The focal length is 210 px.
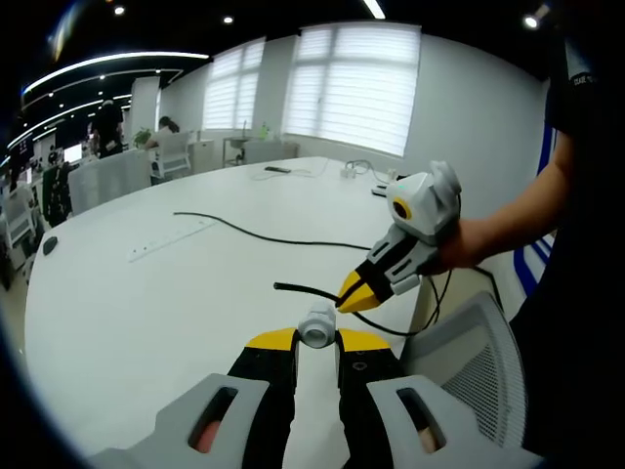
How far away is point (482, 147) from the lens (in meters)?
1.527

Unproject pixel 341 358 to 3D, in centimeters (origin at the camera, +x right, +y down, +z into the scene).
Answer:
(1.2, 5.6, 8.4)

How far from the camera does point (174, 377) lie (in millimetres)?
191

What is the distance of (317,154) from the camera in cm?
270.4

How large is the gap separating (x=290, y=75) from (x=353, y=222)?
3039mm

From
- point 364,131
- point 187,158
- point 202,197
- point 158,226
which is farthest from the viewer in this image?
point 187,158

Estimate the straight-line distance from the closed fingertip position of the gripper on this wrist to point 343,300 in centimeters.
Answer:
13.3

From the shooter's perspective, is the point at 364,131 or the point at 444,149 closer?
the point at 444,149

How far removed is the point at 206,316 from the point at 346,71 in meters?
2.989

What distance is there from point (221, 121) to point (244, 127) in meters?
0.849

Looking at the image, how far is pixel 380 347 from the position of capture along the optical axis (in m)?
0.084

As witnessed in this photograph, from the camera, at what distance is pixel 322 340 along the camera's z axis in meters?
0.115

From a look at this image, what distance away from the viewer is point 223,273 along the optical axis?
406 millimetres

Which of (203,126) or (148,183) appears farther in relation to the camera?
(203,126)

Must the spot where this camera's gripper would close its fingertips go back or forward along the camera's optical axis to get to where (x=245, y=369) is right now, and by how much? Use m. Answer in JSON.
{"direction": "back", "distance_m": 0.050}

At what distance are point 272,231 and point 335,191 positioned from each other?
1.802ft

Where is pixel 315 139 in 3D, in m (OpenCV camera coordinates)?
(-0.003, -1.362, 2.646)

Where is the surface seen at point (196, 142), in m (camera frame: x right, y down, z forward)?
(-2.015, -1.614, 2.815)

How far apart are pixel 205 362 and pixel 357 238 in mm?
520

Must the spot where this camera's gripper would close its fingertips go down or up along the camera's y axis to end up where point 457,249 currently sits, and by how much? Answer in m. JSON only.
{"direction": "up", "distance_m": 0.044}

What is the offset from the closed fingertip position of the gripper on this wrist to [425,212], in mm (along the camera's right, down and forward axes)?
(105, -84, 70)

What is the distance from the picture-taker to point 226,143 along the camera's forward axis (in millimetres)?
3106

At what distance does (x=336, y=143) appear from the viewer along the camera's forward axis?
8.262ft

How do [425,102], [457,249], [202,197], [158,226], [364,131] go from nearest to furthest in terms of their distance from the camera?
[457,249] → [158,226] → [202,197] → [425,102] → [364,131]

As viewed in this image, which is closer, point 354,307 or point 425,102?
point 354,307

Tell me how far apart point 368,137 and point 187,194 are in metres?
2.246

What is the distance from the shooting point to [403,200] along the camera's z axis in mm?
198
